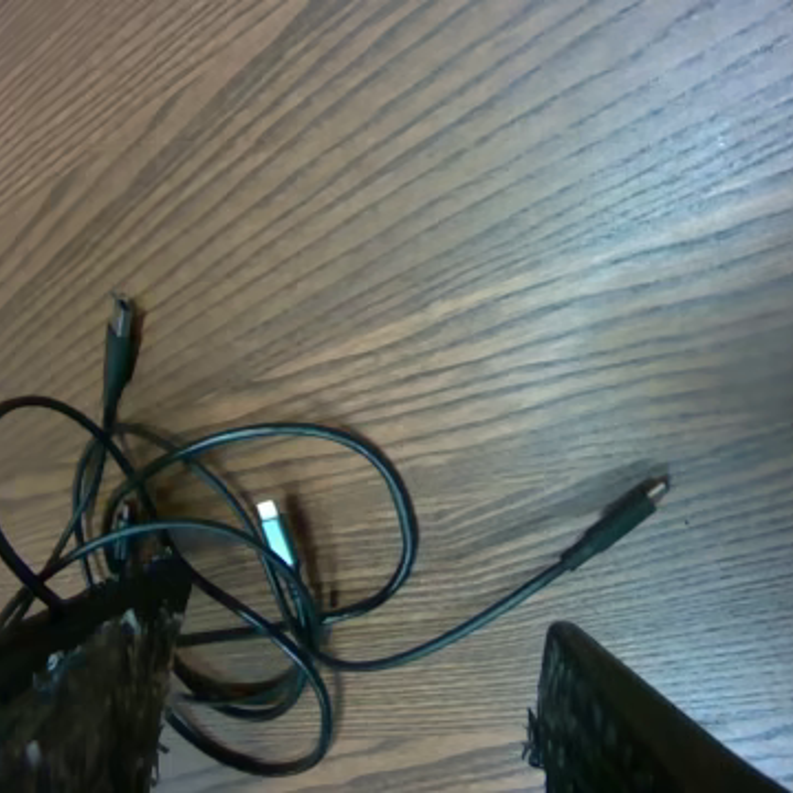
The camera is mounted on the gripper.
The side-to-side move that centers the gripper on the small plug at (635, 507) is eighty-nine millimetres to the right.
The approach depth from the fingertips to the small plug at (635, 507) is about one hundred twenty-six millimetres.
